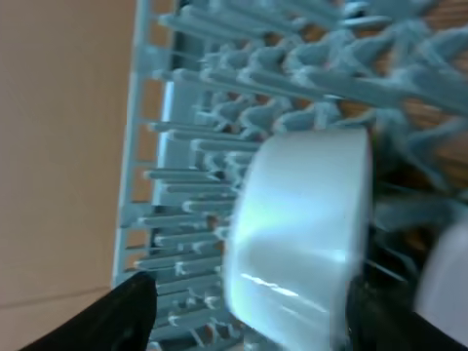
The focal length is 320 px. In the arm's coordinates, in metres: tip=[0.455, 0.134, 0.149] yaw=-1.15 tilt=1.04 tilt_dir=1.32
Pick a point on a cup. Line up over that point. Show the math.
Cup: pixel (295, 234)
Spot straight below the gripper: (318, 276)
Offset right in the image ≈ -0.009 m
Offset up in the image ≈ 0.014 m
Image right, in the arm's axes = (cos(yaw), sin(yaw)) = (cos(-1.15), sin(-1.15)) = (0.408, -0.913)
Image up, in the arm's axes = (-sin(yaw), cos(yaw)) = (0.913, 0.408)
Move = offset right × image right + offset up × image up = -0.009 × (0.408, -0.913) + 0.014 × (0.913, 0.408) = (0.009, 0.014) m
New position = tip + move = (0.455, 0.134) + (0.009, 0.014) = (0.464, 0.148) m
Distance to move = √(0.009² + 0.014²) = 0.017 m
Lined up to begin with (within 0.02 m)? 0.017 < 0.02, so yes
